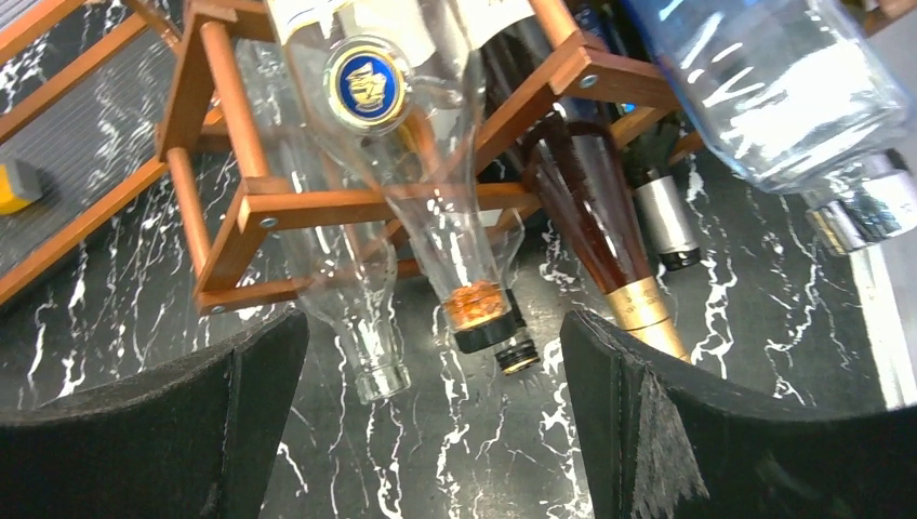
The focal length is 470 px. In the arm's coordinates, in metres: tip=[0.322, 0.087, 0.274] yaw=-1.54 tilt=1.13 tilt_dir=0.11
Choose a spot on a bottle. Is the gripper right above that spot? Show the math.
Bottle: pixel (797, 103)
Spot straight below the gripper: (462, 337)
Gap right in the image ~ 0.136 m
Gap up in the image ~ 0.083 m
Image right, in the arm's axes = (cos(yaw), sin(yaw)) = (cos(-1.54), sin(-1.54)) = (0.031, -1.000)
Image up, in the arm's axes = (-sin(yaw), cos(yaw)) = (1.000, 0.031)
Move = gap right * image right + gap up * image up = 0.136 * (0.031, -1.000) + 0.083 * (1.000, 0.031) = (0.087, -0.133) m
Goal = tip + move = (0.322, 0.087) + (0.087, -0.133) = (0.409, -0.046) m
Length of the move = sqrt(0.087**2 + (-0.133)**2) = 0.159 m
Lined up (within 0.02 m)? 0.159 >= 0.02, so no
